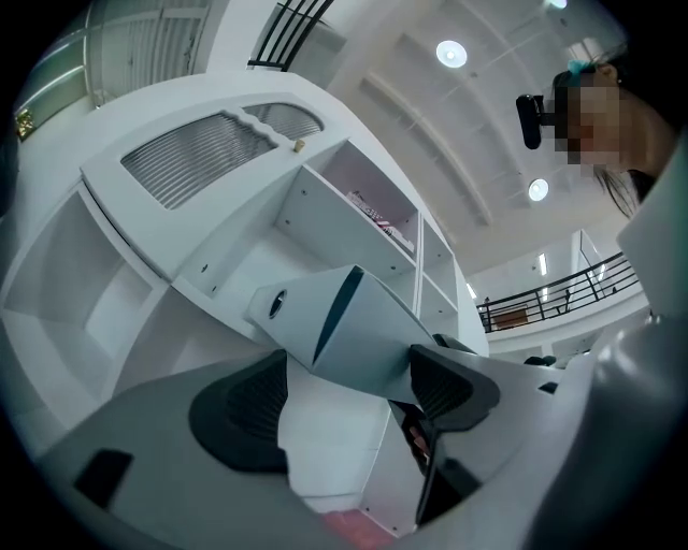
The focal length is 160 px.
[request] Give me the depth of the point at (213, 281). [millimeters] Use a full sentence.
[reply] The point at (213, 281) sits 274 millimeters from the camera.
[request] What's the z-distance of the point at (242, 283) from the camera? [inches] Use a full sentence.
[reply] The estimated depth of the point at (242, 283) from the camera is 15.3 inches.
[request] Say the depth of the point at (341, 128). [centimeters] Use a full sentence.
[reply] The point at (341, 128) appears at a camera distance of 47.6 centimeters.
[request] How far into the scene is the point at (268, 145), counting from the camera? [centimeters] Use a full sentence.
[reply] From the lens, the point at (268, 145) is about 26.9 centimeters away.
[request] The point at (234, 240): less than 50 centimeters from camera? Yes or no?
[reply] yes
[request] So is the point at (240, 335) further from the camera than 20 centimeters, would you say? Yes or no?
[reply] yes
